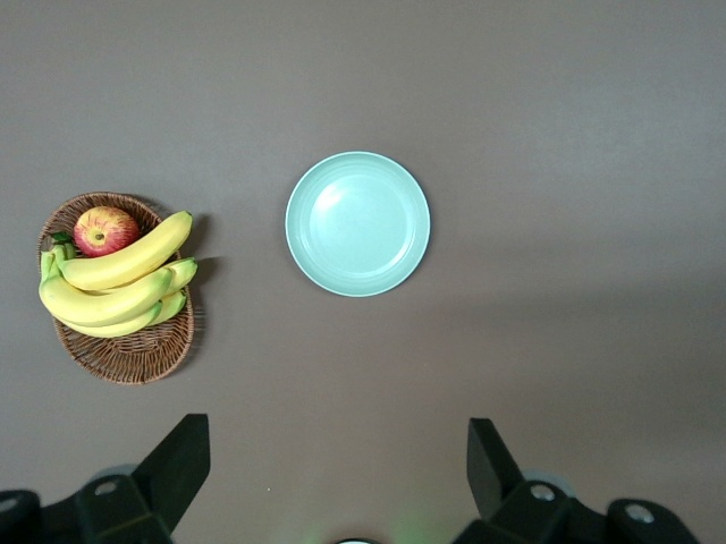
depth of the point at (x=337, y=71)
[inches] Number only. 23.4
What's the distance between the point at (x=203, y=100) and the point at (x=236, y=510)? [inches] Number only. 24.9
Distance from the point at (x=557, y=319) to the point at (x=337, y=71)? [inches] Number only. 18.6
Is the point at (x=203, y=100) more in the foreground than the point at (x=236, y=510)? True or false? true
